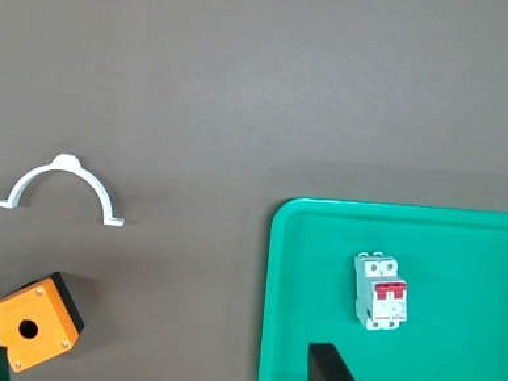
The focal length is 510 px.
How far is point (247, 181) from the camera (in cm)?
59.5
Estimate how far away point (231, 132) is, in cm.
59.2
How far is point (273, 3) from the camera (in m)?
0.580
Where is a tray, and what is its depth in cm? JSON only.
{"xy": [470, 360], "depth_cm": 59.9}
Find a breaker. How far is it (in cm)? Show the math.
Pixel: (380, 288)
Opposite edges: (380, 252), (382, 329)
Span in the image = √((382 − 380)² + (329 − 252)²) = 77 px
Actual span ≈ 8.3 cm
Depth = focal length × actual span ÷ span in the image = 510 × 8.3 ÷ 77 = 55.0 cm
